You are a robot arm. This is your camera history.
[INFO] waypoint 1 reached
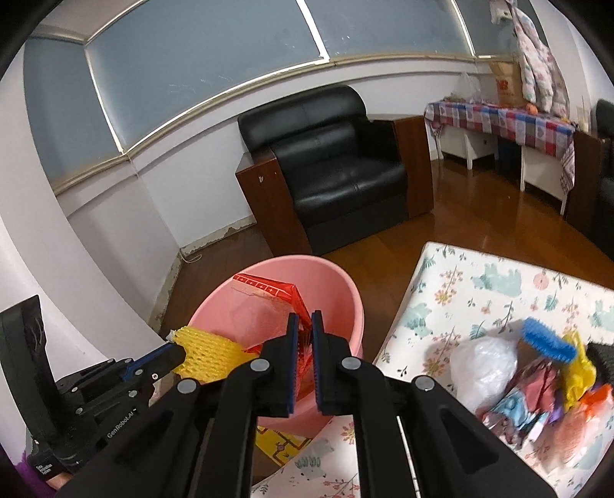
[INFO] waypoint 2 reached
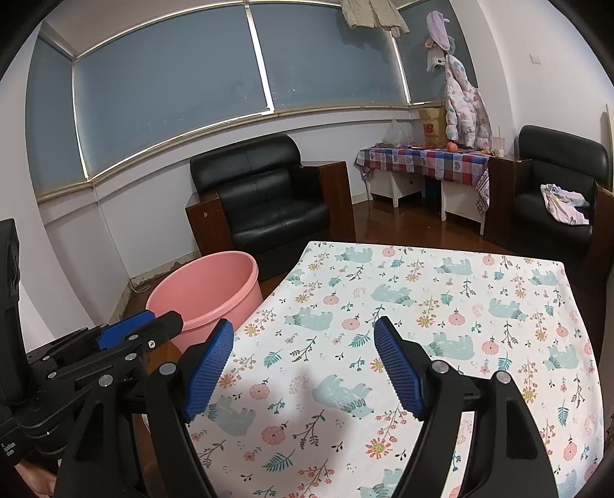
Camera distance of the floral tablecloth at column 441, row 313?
26.6 cm.
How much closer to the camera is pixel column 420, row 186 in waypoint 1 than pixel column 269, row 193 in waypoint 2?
51.7 cm.
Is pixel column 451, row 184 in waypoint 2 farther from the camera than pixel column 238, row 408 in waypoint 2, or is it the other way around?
Pixel column 451, row 184 in waypoint 2.
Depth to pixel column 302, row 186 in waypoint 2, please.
147.6 cm.
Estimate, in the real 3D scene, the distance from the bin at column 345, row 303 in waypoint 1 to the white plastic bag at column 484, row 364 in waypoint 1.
16.2 cm.
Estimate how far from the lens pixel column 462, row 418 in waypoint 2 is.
14.3 cm.
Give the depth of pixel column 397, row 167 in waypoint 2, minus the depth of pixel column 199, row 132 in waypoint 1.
43.5 cm.
